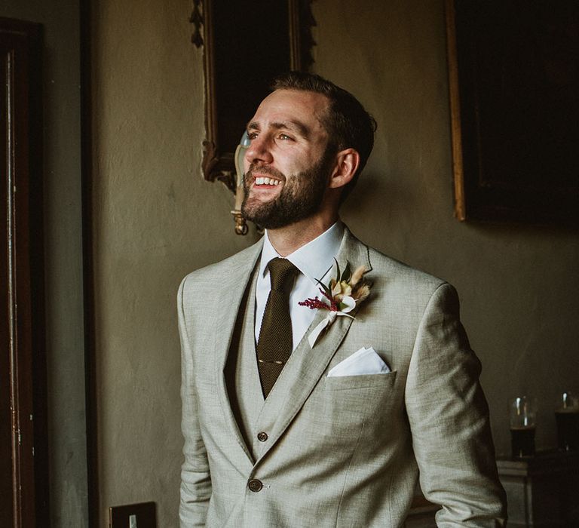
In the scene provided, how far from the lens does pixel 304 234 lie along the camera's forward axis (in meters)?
1.89

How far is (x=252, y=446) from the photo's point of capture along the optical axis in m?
1.71

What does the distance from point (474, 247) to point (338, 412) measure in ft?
5.21

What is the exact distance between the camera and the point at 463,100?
117 inches

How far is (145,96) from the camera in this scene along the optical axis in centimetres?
230

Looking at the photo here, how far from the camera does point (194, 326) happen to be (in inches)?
76.5

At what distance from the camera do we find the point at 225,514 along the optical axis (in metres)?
1.73

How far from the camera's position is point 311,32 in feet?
8.79

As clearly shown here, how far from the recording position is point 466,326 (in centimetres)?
299

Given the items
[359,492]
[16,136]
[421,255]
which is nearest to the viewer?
[359,492]

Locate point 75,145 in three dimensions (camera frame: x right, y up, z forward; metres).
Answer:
(-0.61, 0.34, 2.14)

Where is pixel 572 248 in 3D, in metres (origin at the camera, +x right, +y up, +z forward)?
(1.28, 0.07, 3.39)

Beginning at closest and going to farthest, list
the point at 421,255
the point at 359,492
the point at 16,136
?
the point at 359,492 < the point at 16,136 < the point at 421,255

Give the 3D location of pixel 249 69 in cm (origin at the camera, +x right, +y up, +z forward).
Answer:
(-13, 64, 247)

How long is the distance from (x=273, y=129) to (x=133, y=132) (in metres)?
0.56

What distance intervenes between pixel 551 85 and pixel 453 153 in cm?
69

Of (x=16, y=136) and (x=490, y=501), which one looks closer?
(x=490, y=501)

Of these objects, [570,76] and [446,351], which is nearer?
[446,351]

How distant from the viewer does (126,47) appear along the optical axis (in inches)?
89.8

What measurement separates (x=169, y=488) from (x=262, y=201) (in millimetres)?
974

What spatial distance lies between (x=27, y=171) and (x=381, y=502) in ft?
4.23

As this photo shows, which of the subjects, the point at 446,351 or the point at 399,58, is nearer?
the point at 446,351

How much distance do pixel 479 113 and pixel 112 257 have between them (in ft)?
5.35
